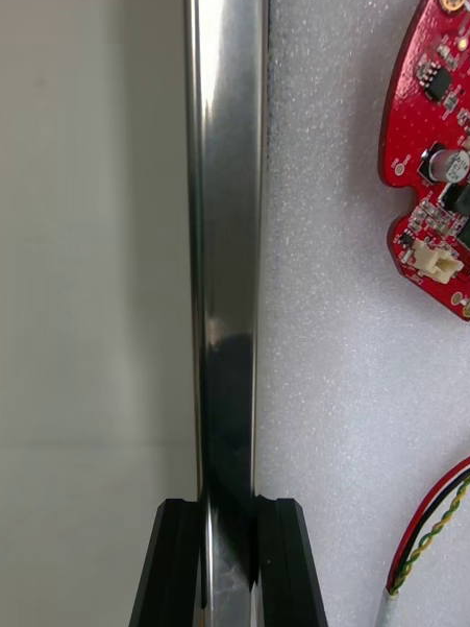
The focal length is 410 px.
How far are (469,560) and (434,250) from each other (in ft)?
0.494

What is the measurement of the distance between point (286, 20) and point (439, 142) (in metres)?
0.053

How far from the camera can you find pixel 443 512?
17.2 centimetres

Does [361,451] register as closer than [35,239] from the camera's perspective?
No

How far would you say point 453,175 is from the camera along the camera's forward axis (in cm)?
11.4

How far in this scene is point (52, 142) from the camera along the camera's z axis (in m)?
0.104

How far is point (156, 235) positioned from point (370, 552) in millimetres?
157

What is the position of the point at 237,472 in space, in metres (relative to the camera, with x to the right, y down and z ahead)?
(0.000, 0.036, 0.094)

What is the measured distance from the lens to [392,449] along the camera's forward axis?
0.510 ft

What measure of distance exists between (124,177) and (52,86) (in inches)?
1.06

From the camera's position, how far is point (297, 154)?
0.115m

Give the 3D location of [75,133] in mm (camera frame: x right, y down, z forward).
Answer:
(-41, -46, 104)

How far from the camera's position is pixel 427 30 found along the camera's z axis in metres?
0.103

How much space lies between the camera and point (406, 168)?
0.115 m

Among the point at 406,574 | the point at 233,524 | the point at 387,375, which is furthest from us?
the point at 406,574

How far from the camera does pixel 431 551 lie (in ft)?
0.586

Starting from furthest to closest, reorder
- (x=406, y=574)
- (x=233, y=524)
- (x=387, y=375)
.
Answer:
(x=406, y=574) > (x=387, y=375) > (x=233, y=524)

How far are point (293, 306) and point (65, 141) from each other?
3.11 inches

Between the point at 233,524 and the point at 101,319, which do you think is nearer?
the point at 233,524

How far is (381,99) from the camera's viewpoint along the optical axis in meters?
0.113

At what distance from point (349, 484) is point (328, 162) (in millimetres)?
118

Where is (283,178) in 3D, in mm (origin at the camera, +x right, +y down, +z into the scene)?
(14, -38, 116)
